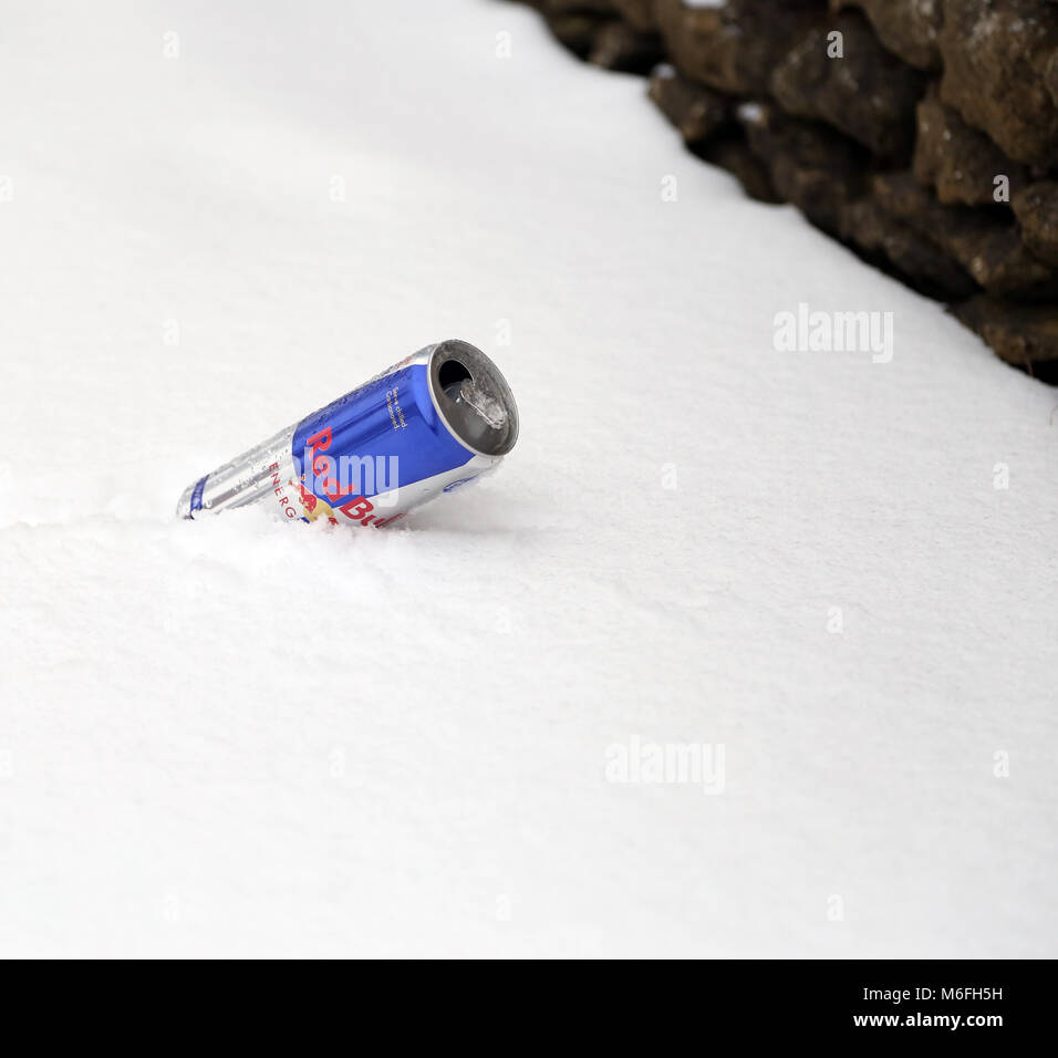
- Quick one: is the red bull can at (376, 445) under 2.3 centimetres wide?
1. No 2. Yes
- 1
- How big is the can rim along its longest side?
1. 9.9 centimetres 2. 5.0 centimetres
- 2
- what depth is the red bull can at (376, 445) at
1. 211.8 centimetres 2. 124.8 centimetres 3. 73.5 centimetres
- 3
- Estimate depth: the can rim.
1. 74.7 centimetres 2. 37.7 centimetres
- 1
